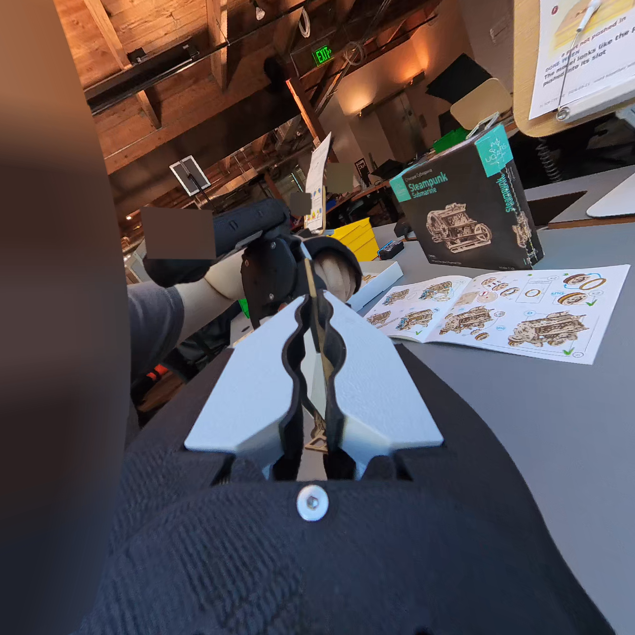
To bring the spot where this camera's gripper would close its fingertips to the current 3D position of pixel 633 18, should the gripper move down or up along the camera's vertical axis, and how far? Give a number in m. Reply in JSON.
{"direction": "up", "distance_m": 0.265}

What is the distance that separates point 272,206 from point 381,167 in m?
2.61

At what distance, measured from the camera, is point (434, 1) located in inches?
183.61

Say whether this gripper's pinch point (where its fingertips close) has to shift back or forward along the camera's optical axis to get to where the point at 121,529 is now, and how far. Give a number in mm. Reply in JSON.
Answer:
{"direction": "back", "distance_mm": 103}

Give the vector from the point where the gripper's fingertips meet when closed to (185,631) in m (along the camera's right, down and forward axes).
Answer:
(-0.017, 0.057, -0.116)

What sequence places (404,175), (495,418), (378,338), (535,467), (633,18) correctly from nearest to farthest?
(378,338)
(535,467)
(495,418)
(633,18)
(404,175)

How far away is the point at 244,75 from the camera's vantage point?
14.134 feet

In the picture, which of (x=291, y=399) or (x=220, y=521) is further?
(x=291, y=399)

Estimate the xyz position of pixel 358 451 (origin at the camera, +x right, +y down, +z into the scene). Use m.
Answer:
(0.011, 0.035, 0.070)

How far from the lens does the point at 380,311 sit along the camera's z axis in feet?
1.53

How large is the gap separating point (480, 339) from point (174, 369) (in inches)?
50.99

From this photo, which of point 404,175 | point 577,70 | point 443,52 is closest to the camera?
point 577,70

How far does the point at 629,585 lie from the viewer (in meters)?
0.12

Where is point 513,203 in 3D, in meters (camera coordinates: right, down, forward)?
(0.221, -0.128, 0.300)

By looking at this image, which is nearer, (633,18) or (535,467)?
(535,467)

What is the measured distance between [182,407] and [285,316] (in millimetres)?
52

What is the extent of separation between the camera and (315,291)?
0.482 ft

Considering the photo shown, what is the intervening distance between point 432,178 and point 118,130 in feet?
17.57

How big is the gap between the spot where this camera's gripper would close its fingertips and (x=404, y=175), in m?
0.36

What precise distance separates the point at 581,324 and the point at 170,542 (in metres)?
0.32

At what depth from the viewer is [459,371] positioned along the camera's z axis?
26.9 cm

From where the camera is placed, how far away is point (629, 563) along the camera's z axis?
12.5 cm

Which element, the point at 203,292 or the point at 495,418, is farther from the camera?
the point at 203,292

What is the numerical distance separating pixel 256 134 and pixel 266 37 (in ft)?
4.12

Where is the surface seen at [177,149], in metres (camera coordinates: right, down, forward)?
(-2.348, -2.809, 4.467)

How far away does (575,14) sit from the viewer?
0.28m

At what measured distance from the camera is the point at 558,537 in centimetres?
14.4
